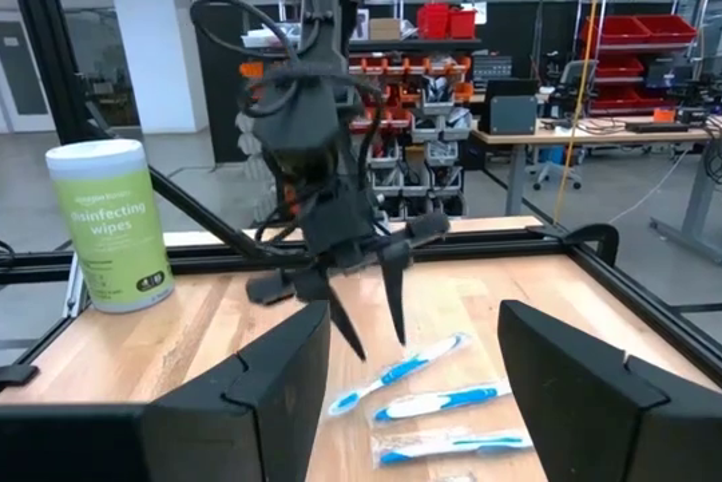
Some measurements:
### Checking: how far is the pale-green wipes canister near (110, 226) from the wooden table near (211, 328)?
(a) 3.9 inches
(b) 6.9 inches
(b)

### How long is the pale-green wipes canister physically?
(a) 8.7 inches
(b) 13.9 inches
(a)

### Give the depth of the pale-green wipes canister relative to the camera.
(a) 43.7 inches
(b) 198.7 inches
(c) 20.5 inches
(d) 93.2 inches
(c)

